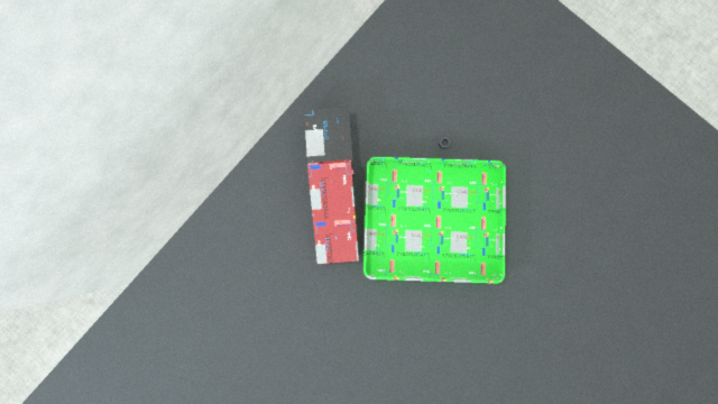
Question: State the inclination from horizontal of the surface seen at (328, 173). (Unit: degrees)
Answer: 18°

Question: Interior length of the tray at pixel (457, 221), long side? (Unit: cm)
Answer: 19.4 cm

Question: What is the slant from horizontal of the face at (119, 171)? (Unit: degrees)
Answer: 90°

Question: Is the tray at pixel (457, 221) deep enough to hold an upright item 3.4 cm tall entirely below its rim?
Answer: no

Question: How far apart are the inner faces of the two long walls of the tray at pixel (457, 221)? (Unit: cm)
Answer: 16.9 cm

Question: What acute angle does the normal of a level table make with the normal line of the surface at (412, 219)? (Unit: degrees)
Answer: 0°

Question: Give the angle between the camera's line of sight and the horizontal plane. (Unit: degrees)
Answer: 86°

